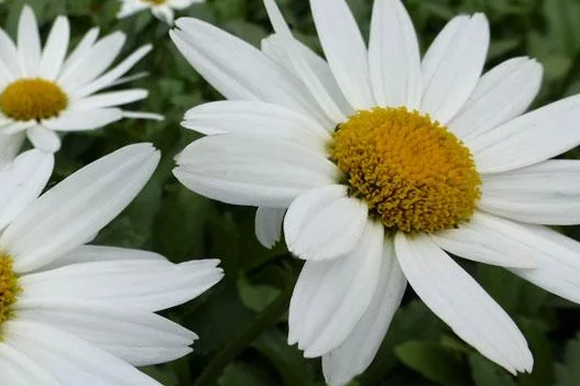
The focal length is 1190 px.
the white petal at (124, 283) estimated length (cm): 3.2
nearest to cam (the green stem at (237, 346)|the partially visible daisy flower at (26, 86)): green stem
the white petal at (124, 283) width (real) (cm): 0.8
